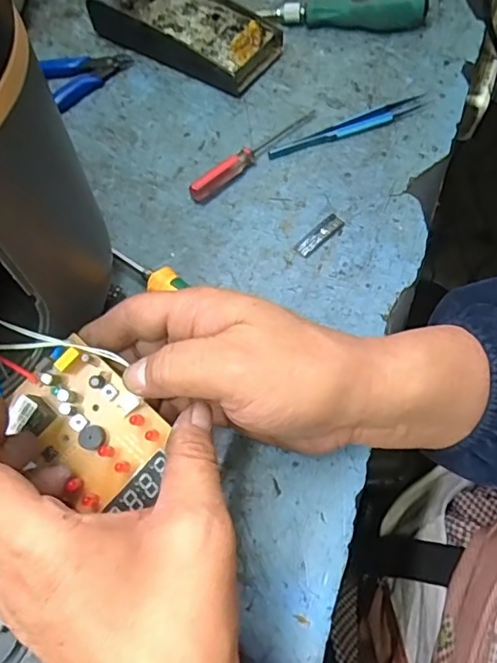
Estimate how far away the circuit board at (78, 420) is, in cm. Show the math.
Edge pixels: (26, 380), (149, 507)
Real size across the line of sight ≈ 8.9 cm
Apparent size = √((149 − 26)² + (507 − 380)²) = 177 px
Focal length ≈ 550 px
Depth = focal length × real size ÷ apparent size = 550 × 8.9 ÷ 177 = 27.7 cm
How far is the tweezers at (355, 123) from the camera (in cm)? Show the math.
Edge pixels: (270, 159), (422, 101)
Real size across the line of sight ≈ 12.6 cm
Apparent size = √((422 − 270)² + (159 − 101)²) = 163 px
Depth = focal length × real size ÷ apparent size = 550 × 12.6 ÷ 163 = 42.5 cm
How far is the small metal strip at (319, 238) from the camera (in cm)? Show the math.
Edge pixels: (298, 254), (339, 218)
Real size across the line of sight ≈ 3.8 cm
Apparent size = √((339 − 298)² + (254 − 218)²) = 55 px
Depth = focal length × real size ÷ apparent size = 550 × 3.8 ÷ 55 = 38.0 cm
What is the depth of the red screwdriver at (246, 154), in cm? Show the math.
Edge pixels: (193, 200), (314, 110)
Real size across the line of sight ≈ 11.4 cm
Apparent size = √((314 − 193)² + (200 − 110)²) = 151 px
Depth = focal length × real size ÷ apparent size = 550 × 11.4 ÷ 151 = 41.5 cm
